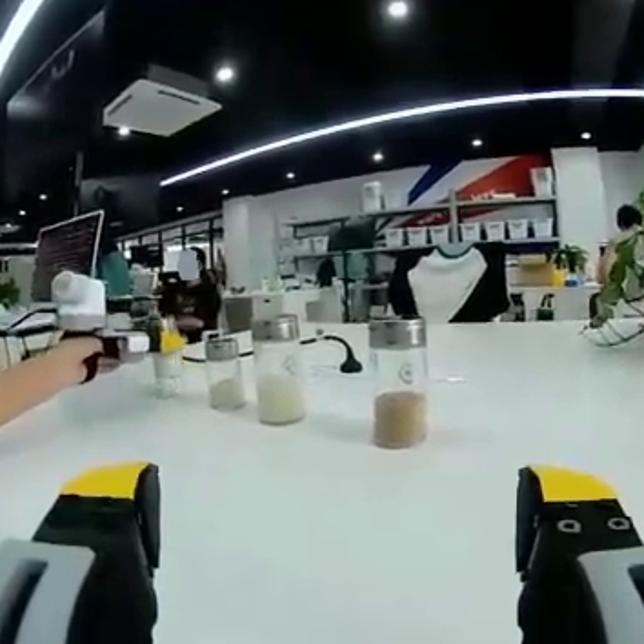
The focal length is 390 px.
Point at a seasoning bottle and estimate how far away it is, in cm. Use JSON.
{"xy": [397, 339], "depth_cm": 33.9}
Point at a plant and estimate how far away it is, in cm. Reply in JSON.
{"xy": [570, 257], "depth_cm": 266.8}
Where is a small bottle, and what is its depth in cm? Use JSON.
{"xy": [222, 353], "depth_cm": 46.9}
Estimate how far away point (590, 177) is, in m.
4.020
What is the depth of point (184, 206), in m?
5.768
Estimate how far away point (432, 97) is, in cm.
375.8
